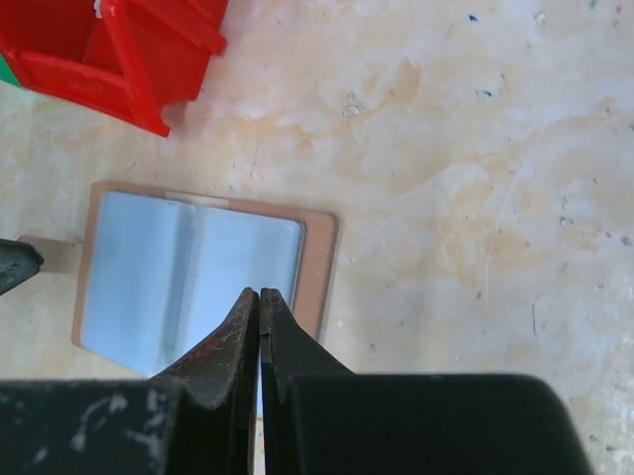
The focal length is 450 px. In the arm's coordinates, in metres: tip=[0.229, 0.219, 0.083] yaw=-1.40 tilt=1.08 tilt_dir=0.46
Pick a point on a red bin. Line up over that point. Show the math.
Red bin: pixel (121, 62)
Spot straight below the gripper: (333, 296)
Error right in the picture: about -0.075 m
Error up in the picture: about 0.103 m
Picture right, in the arm's axes = (cos(yaw), sin(yaw)) = (cos(-1.40), sin(-1.40)) = (0.170, -0.985)
Picture up, in the arm's axes = (-sin(yaw), cos(yaw)) = (0.985, 0.170)
Move = error right * picture right + error up * picture up = -0.075 * (0.170, -0.985) + 0.103 * (0.985, 0.170) = (0.089, 0.091) m
Target = tip + move = (0.229, 0.219) + (0.089, 0.091) = (0.318, 0.310) m
Distance to move = sqrt(0.089^2 + 0.091^2) = 0.127 m
Lined up before the move (within 0.02 m)? 0.127 >= 0.02, so no
